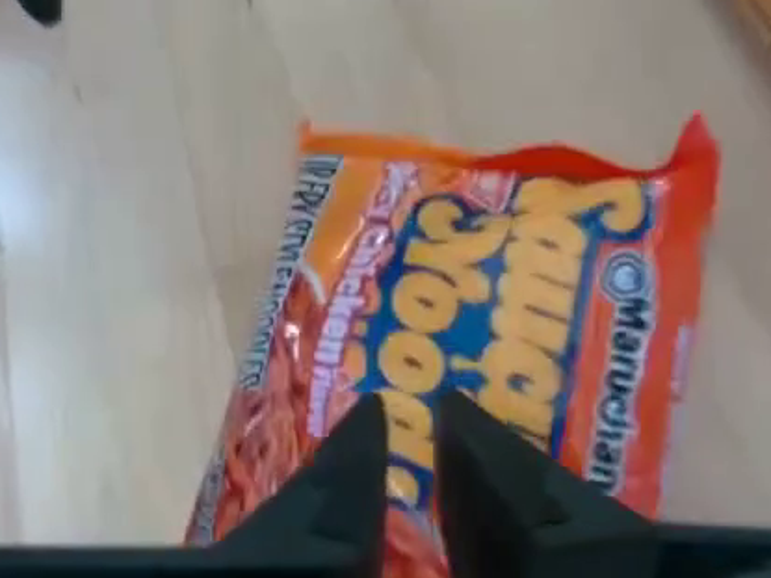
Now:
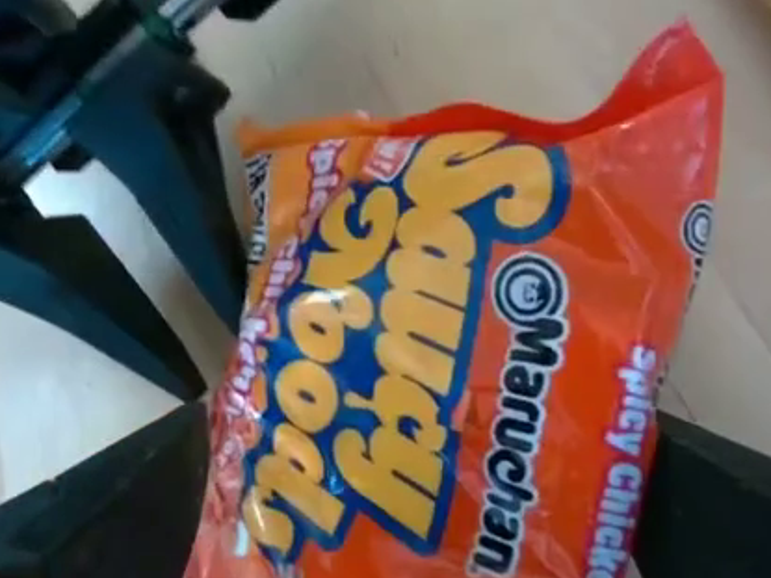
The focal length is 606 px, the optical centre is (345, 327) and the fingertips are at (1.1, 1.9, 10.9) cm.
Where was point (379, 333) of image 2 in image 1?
[495, 306]
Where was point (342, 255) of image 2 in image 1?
[449, 245]
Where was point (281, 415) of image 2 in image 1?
[384, 382]
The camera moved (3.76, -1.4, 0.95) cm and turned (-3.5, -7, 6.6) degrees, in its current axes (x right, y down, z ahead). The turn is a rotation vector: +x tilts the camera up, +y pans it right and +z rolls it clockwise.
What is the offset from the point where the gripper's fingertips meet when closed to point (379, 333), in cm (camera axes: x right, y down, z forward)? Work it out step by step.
In image 1: (495, 306)
Lens distortion: small
With the camera's turn undone = (495, 306) rotated by (3.5, 7, -6.6) degrees = (571, 245)
Disparity in x = 571 − 379 = 192 px
Pixels from centre = 571 − 345 = 226 px
Depth = (focal length × move right − pixels from centre × move ahead) ÷ disparity = (606 × 3.76 − 226 × 0.95) ÷ 192 = (2278.56 − 214.7) ÷ 192 = 2063.86 ÷ 192 = 10.7 cm
Right of the camera = (x − centre x) × depth ÷ focal length = (379 − 345) × 10.7 ÷ 606 = 0.6 cm
Down from the camera = (y − centre y) × depth ÷ focal length = (333 − 327) × 10.7 ÷ 606 = 0.1 cm
From the fingertips = (right, down, depth) − fingertips = (0.6, 0.1, 10.7) − (1.1, 1.9, 10.9) = (-0.5, -1.8, -0.2) cm
Between the fingers? maybe
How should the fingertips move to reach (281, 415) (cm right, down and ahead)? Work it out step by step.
In image 1: (384, 382)
Lens distortion: small
With the camera's turn undone = (384, 382) rotated by (3.5, 7, -6.6) degrees = (463, 336)
Disparity in x = 463 − 281 = 182 px
Pixels from centre = 463 − 345 = 118 px
Depth = (focal length × move right − pixels from centre × move ahead) ÷ disparity = (606 × 3.76 − 118 × 0.95) ÷ 182 = (2278.56 − 112.1) ÷ 182 = 2166.46 ÷ 182 = 11.9 cm
Right of the camera = (x − centre x) × depth ÷ focal length = (281 − 345) × 11.9 ÷ 606 = -1.3 cm
Down from the camera = (y − centre y) × depth ÷ focal length = (415 − 327) × 11.9 ÷ 606 = 1.7 cm
From the fingertips = (right, down, depth) − fingertips = (-1.3, 1.7, 11.9) − (1.1, 1.9, 10.9) = (-2.4, -0.2, 1.0) cm
Between the fingers? maybe
